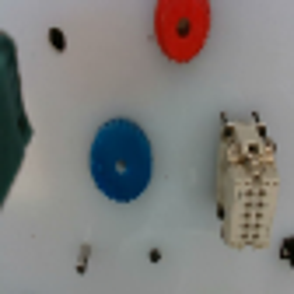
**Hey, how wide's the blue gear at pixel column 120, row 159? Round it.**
6 cm

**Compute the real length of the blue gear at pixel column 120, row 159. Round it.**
9 cm

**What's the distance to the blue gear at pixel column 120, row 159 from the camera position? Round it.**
30 cm

